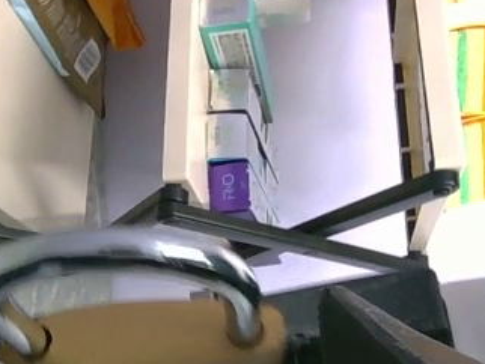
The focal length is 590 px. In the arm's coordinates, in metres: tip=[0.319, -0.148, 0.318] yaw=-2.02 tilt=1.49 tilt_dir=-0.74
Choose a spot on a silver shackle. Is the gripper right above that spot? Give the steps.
Silver shackle: at (121, 253)
Where the gripper would land: (156, 293)
Error right in the picture ~ -0.050 m
Error up in the picture ~ -0.007 m (measured in the arm's xy plane; from this camera angle, the point appears above the landing spot)
Picture right, in the arm's axes = (cos(yaw), sin(yaw)) = (cos(-2.02), sin(-2.02)) = (-0.434, -0.901)
Picture up, in the arm's axes = (-sin(yaw), cos(yaw)) = (0.901, -0.434)
Move = error right * picture right + error up * picture up = -0.050 * (-0.434, -0.901) + (-0.007) * (0.901, -0.434) = (0.015, 0.048) m
New position = tip + move = (0.319, -0.148) + (0.015, 0.048) = (0.334, -0.100) m
Length of the move = sqrt(0.015**2 + 0.048**2) = 0.050 m
Lined up (within 0.02 m)? 0.050 >= 0.02, so no
